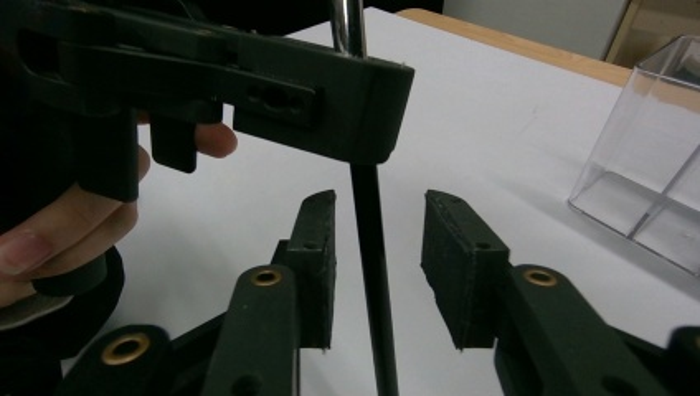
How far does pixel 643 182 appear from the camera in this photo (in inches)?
7.99

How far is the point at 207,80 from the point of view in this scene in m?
0.065

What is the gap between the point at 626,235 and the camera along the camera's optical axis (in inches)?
8.87

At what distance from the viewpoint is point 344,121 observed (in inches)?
2.64

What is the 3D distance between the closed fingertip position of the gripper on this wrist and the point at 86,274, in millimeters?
100

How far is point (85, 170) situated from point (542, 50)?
1.791ft

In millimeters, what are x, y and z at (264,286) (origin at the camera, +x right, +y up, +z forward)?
(-18, -19, 79)

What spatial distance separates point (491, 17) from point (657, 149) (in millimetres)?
1534

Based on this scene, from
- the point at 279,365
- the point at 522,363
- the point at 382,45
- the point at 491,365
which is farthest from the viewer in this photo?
the point at 382,45

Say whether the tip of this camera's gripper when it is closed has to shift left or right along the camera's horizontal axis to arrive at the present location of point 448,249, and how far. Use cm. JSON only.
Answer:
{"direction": "right", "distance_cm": 2.0}

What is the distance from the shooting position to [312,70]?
6.5 cm

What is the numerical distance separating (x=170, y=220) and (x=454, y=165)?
224mm

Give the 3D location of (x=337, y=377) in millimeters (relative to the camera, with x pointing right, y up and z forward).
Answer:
(-5, -90, 180)

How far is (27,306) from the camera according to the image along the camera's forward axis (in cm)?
14.1

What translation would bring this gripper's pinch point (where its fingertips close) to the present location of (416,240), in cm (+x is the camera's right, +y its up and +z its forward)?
(3.7, -1.9, 12.7)

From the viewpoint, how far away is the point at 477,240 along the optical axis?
0.305 ft

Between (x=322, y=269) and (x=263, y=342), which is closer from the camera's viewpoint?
(x=263, y=342)

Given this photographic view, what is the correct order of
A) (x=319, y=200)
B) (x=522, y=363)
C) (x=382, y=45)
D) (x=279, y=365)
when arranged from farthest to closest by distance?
1. (x=382, y=45)
2. (x=319, y=200)
3. (x=522, y=363)
4. (x=279, y=365)

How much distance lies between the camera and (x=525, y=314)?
0.074m

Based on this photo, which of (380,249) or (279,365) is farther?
(380,249)

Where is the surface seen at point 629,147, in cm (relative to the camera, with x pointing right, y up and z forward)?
(15.8, 2.9, 19.9)

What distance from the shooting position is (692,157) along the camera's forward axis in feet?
0.586

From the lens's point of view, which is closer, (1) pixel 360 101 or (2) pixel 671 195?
(1) pixel 360 101

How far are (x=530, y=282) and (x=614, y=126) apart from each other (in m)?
0.172

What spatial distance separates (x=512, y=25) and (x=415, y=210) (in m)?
1.490

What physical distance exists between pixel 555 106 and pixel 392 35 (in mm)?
247

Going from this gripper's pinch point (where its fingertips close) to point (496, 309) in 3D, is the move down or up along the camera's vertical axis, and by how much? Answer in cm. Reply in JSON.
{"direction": "down", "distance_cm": 2.0}
